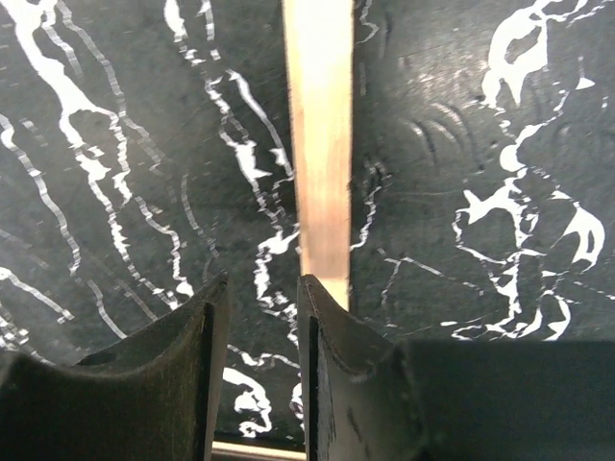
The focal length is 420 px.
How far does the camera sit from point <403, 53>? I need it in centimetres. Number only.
13
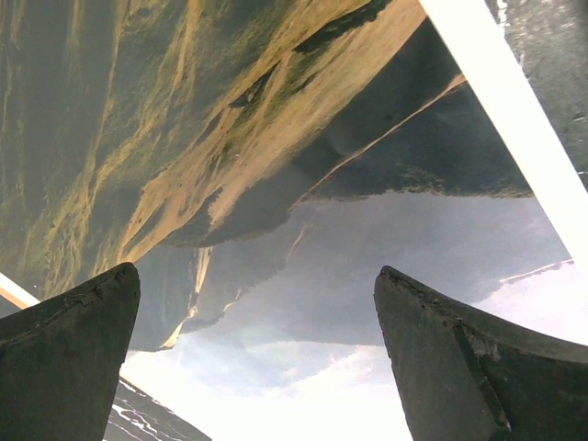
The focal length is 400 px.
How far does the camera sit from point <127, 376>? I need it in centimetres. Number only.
29
